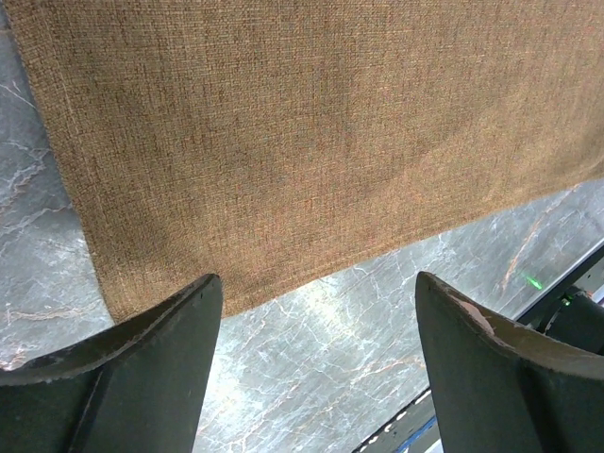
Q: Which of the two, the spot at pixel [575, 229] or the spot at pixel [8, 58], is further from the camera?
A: It's the spot at pixel [575, 229].
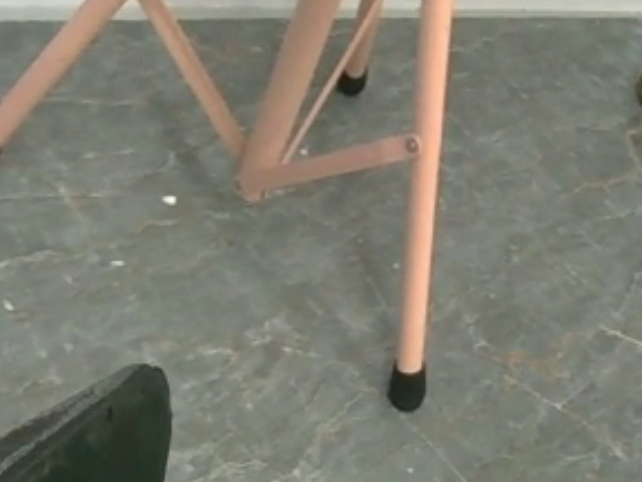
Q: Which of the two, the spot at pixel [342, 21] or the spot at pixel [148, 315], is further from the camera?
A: It's the spot at pixel [342, 21].
